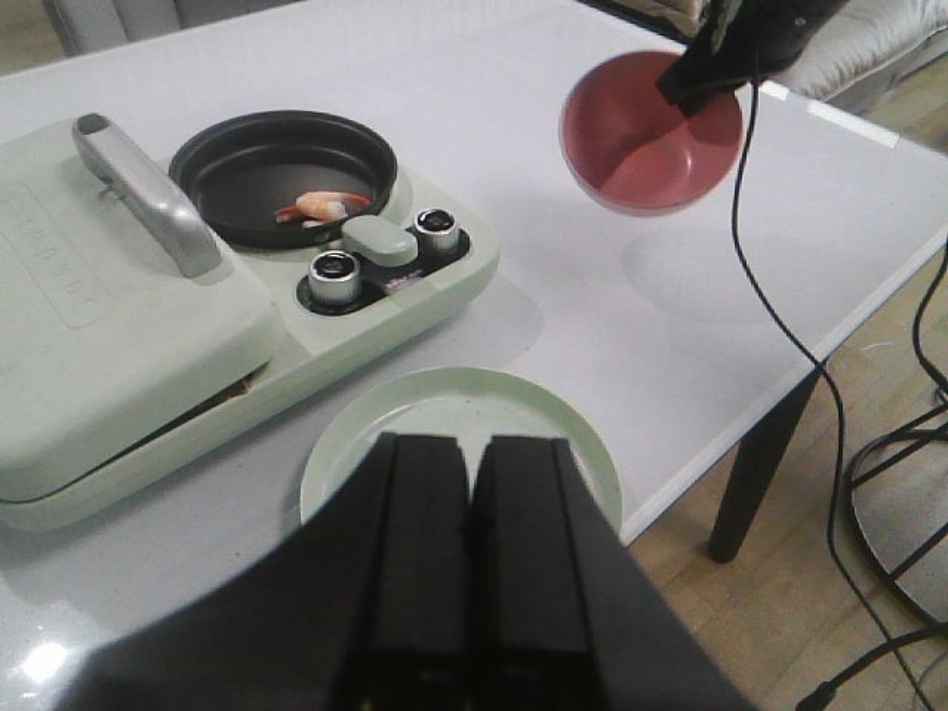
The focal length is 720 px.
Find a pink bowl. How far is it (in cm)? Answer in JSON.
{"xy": [652, 132], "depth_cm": 54.2}
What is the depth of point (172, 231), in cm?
39.3
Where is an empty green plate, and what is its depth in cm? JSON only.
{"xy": [548, 419], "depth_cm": 47.4}
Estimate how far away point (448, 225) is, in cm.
50.8
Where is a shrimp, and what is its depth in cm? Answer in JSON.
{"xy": [323, 205], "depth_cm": 52.3}
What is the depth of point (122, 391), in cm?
36.2
